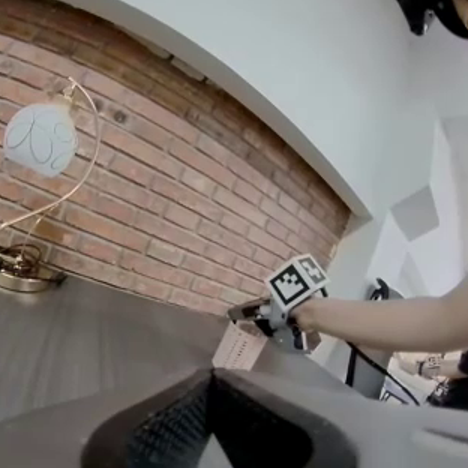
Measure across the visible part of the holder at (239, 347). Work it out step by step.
Actual span: about 8.4 cm
Edges: (220, 340), (257, 358)
Span in pixels = sqrt((257 - 220)^2 + (358 - 340)^2) = 41 px
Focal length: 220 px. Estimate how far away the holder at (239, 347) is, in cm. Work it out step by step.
Depth = focal length * actual span / span in pixels = 220 * 8.4 / 41 = 45.1 cm
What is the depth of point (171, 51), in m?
0.479
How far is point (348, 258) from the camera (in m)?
0.943
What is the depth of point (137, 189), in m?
0.593
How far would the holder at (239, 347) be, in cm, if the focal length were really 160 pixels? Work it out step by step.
Depth = focal length * actual span / span in pixels = 160 * 8.4 / 41 = 32.8 cm
